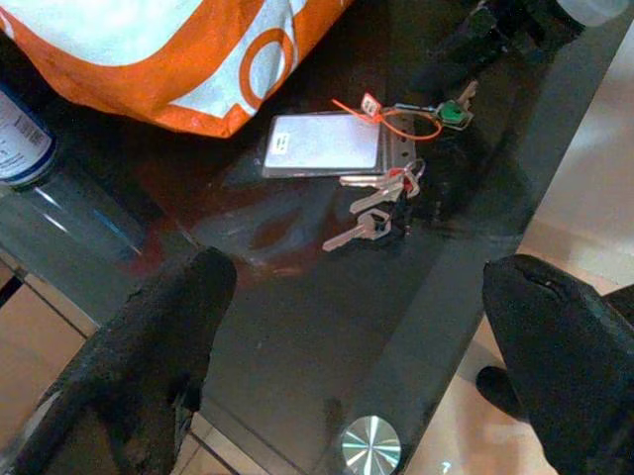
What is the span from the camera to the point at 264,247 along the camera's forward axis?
0.264m

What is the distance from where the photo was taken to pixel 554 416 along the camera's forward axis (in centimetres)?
7.3

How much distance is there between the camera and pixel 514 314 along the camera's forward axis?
88 millimetres

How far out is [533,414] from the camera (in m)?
0.080

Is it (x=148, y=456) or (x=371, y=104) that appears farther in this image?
(x=371, y=104)

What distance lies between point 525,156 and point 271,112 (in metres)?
0.192

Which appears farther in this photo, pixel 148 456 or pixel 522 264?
pixel 522 264

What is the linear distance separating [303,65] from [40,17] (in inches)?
7.46

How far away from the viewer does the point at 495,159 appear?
0.882ft

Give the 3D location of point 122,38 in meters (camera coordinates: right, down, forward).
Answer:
(-0.116, -0.119, 0.232)

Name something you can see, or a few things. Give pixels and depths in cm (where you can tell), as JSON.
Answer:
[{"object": "keys", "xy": [381, 197], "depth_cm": 25.8}, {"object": "green-capped key", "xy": [455, 112], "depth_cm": 28.0}, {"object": "orange zip tie", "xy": [406, 120]}]

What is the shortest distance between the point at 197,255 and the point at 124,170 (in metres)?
0.274

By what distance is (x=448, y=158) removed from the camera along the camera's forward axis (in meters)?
0.273

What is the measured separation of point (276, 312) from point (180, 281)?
6.69 inches

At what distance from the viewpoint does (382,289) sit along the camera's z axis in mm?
240

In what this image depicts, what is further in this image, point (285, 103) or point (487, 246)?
point (285, 103)

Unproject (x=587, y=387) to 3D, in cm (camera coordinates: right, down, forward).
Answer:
(4.3, 2.4, 6.5)

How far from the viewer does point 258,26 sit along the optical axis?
273mm
